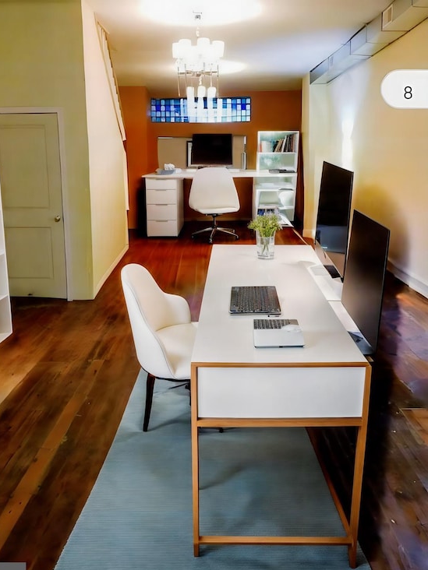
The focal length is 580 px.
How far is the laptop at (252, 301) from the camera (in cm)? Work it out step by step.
Endpoints: (230, 301), (279, 301)
Physical size ~ 22.6 cm
Apparent size = 279 - 230 = 49 px
Depth = focal length * physical size / apparent size = 580 * 22.6 / 49 = 267.5 cm
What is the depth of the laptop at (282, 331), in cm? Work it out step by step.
Endpoints: (253, 333), (302, 332)
Physical size ~ 17.6 cm
Apparent size = sqrt((302 - 253)**2 + (333 - 332)**2) = 49 px
Depth = focal length * physical size / apparent size = 580 * 17.6 / 49 = 208.3 cm
